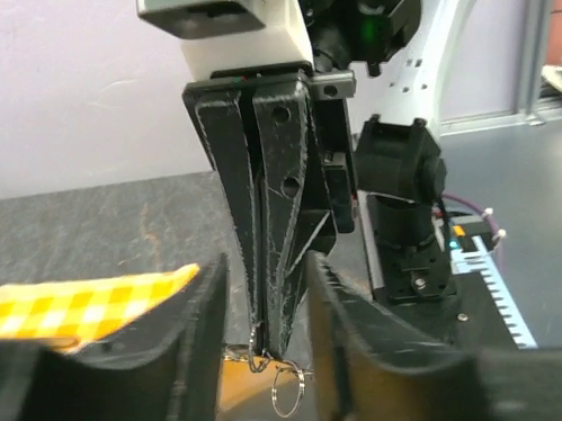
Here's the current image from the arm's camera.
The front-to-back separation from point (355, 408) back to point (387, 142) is 0.343 meters.
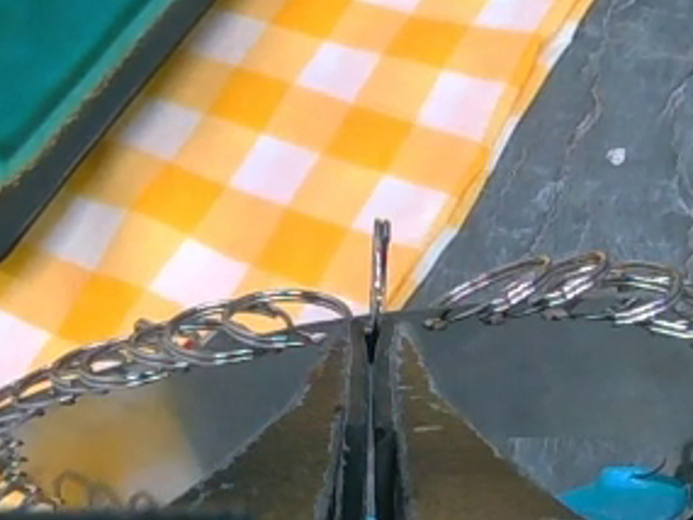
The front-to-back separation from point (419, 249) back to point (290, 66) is 0.051 meters.
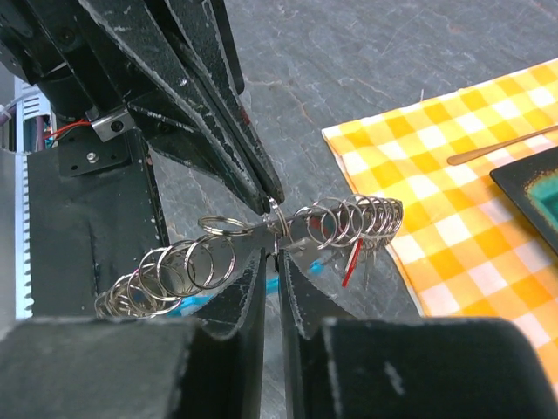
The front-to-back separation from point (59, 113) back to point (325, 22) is 0.109 meters.
